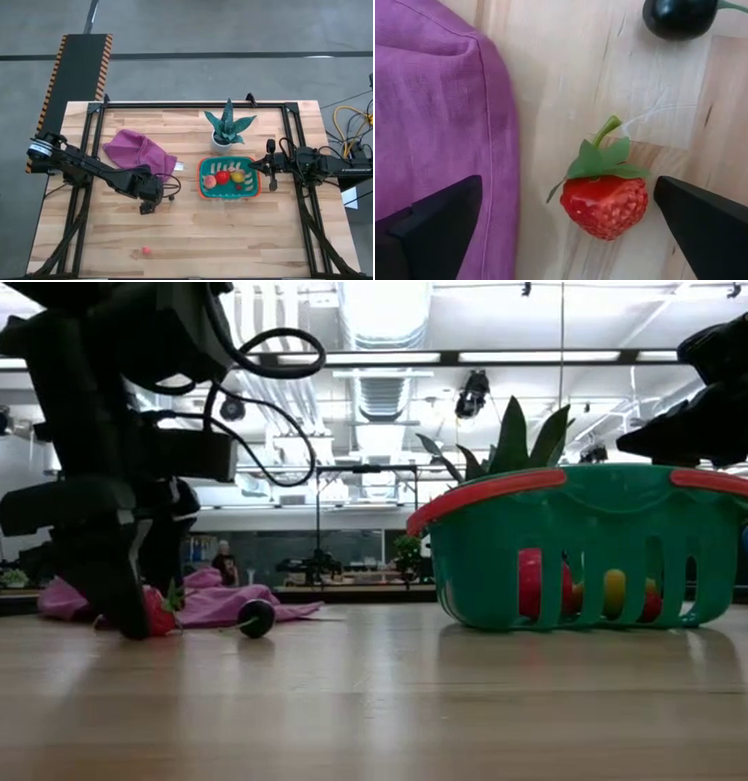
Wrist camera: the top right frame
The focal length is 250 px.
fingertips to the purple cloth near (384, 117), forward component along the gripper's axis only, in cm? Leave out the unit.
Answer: 1.1
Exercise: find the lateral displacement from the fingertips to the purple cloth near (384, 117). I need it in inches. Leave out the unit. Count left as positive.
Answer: 3.3
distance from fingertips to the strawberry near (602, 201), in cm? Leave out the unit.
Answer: 1.8
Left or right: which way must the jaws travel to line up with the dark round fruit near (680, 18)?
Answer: right
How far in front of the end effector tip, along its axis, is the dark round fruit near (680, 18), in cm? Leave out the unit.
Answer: 0.9
